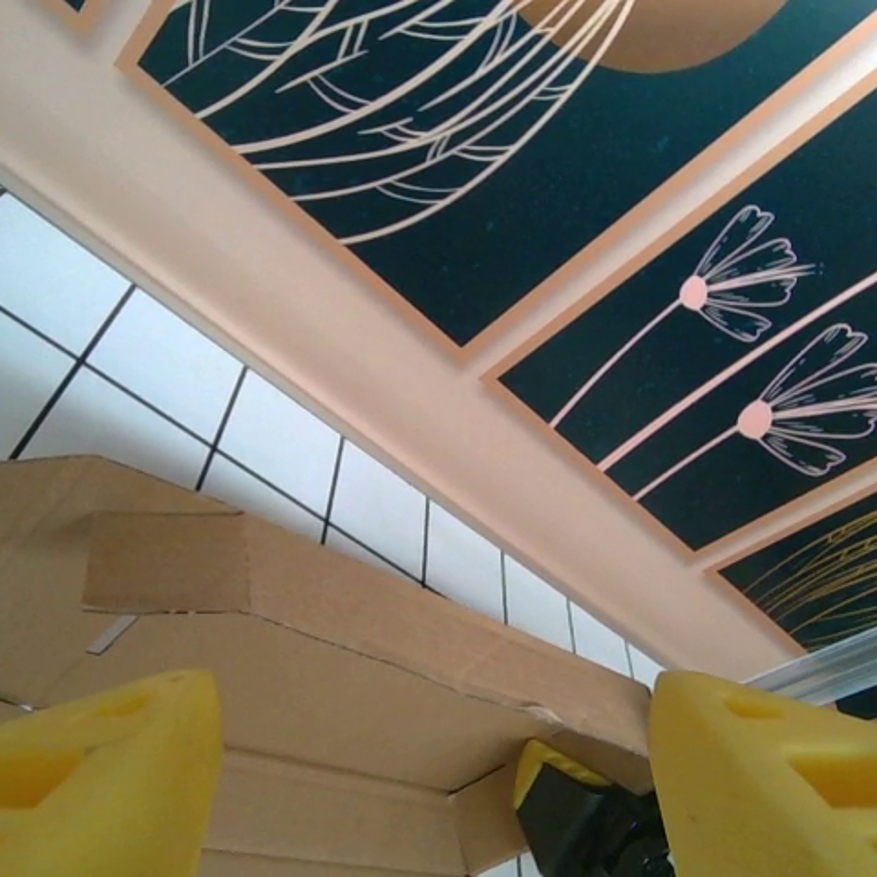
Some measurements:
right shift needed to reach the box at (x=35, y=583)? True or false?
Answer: False
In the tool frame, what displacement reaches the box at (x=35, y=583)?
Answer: Left 14.3 cm, down 8.9 cm, forward 14.1 cm
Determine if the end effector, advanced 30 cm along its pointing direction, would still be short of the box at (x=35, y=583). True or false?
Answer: False
